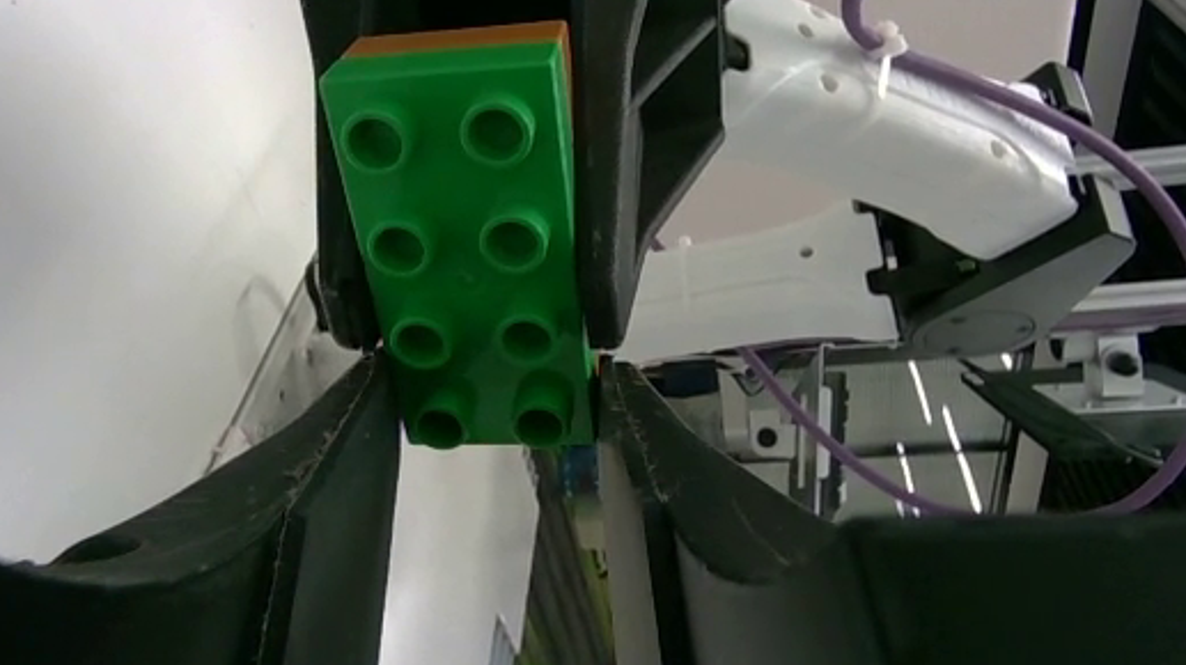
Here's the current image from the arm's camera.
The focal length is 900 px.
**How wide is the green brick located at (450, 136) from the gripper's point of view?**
30 mm

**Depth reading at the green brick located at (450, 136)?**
124 mm

